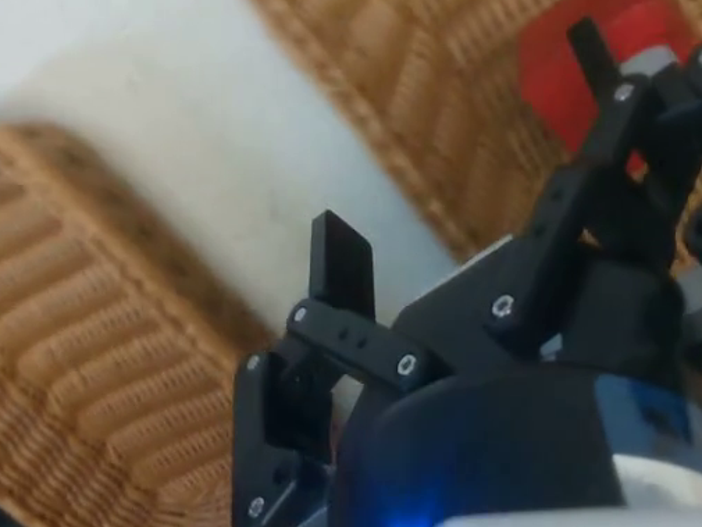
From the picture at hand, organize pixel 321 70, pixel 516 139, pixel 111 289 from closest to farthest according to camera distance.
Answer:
pixel 321 70, pixel 516 139, pixel 111 289

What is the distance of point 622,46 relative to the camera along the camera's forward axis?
255mm

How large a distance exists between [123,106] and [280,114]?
0.072 m

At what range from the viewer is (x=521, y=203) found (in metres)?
0.349

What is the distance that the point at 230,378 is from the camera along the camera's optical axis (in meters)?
0.386

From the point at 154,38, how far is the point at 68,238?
11.9 cm

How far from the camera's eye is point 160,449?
1.675ft

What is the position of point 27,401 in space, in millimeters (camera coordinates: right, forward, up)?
(-185, 490, -79)

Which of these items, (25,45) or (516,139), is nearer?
(516,139)

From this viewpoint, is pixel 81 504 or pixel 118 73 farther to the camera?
pixel 81 504

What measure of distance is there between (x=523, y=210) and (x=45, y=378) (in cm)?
29.6

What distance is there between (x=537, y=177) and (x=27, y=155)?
20.5cm

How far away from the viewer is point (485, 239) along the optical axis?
327 mm

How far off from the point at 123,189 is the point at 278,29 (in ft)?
0.504

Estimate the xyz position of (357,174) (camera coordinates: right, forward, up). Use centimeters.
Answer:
(0.3, 38.3, 4.0)

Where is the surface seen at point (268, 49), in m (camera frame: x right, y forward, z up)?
(-0.034, 0.352, 0.089)

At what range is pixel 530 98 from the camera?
0.275 meters

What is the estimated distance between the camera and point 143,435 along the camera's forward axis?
1.656ft

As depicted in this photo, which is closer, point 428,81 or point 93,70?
point 428,81

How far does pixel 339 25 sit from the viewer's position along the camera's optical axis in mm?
290

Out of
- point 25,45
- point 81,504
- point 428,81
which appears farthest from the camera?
point 81,504

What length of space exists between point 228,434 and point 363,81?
0.271m

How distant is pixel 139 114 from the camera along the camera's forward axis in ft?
1.251
